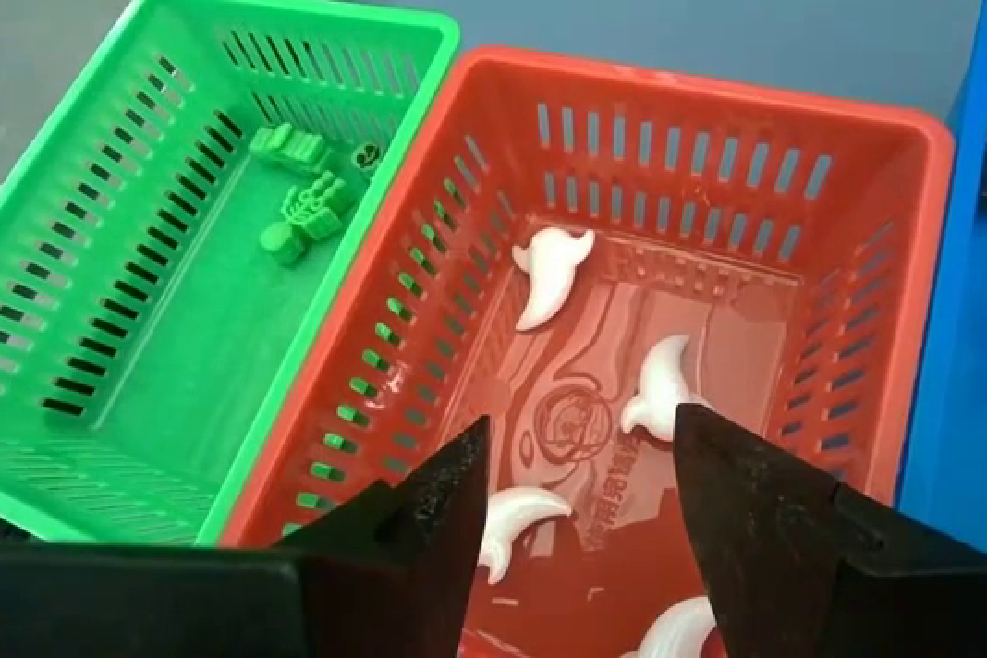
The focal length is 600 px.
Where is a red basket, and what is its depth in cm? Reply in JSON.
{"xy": [756, 193], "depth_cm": 15.2}
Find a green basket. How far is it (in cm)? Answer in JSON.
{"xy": [121, 326], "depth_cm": 19.8}
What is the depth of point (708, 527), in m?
0.087
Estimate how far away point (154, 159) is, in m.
0.196
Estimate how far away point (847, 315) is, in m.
0.133
